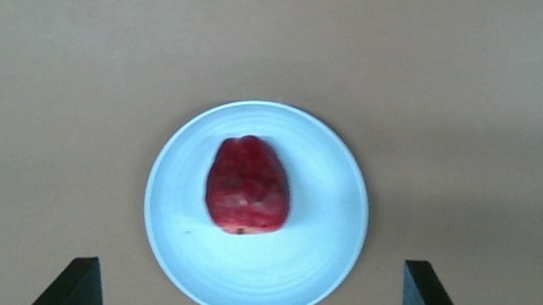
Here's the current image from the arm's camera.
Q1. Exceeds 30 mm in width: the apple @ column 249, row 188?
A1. Yes

